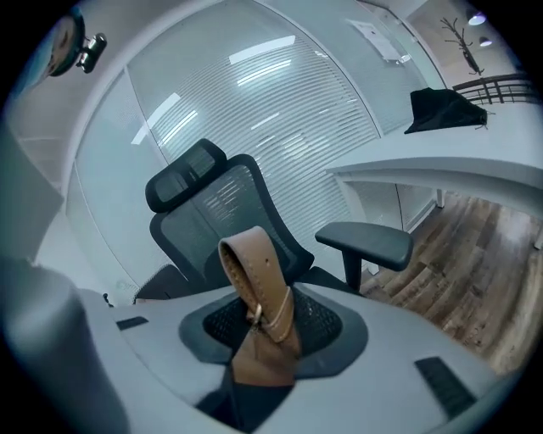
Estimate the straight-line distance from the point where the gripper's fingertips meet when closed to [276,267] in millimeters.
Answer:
22

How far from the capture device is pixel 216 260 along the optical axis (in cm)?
44.4

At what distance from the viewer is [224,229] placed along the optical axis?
0.465 metres

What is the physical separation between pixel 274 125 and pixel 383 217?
75.3cm

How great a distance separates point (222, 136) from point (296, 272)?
0.687 m

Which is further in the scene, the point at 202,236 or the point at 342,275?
the point at 342,275

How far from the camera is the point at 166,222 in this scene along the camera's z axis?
0.448m

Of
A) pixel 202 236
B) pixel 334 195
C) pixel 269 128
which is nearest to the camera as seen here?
pixel 202 236

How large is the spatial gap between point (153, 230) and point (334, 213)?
33.31 inches

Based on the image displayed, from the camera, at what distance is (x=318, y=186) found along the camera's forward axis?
590 mm

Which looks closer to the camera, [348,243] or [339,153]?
[348,243]

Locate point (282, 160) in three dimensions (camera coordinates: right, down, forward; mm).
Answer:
(41, -260, 557)

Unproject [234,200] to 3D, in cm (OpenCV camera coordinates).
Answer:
(-14.7, -6.4, 47.5)

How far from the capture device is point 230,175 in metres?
0.474

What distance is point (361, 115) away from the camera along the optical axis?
49.5 cm

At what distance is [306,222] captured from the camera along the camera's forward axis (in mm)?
631

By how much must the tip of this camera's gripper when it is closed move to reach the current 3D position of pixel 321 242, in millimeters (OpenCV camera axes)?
(141, 15, 231)

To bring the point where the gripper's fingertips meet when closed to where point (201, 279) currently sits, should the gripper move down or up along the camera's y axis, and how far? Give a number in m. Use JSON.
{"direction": "down", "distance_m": 0.188}

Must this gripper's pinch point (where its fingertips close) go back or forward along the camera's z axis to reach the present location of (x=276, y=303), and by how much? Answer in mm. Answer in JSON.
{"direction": "back", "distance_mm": 19}

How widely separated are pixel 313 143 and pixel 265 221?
426mm

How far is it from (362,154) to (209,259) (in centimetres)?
70.1

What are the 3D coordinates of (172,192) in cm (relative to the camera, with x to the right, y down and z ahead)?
(-40.6, -9.9, 43.7)

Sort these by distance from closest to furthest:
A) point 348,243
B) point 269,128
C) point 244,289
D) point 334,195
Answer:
point 244,289 → point 348,243 → point 269,128 → point 334,195

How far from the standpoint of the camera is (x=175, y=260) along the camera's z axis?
1.397 ft

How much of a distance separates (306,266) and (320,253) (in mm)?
205

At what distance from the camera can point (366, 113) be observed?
0.489 m

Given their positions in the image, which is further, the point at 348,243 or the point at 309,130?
the point at 309,130
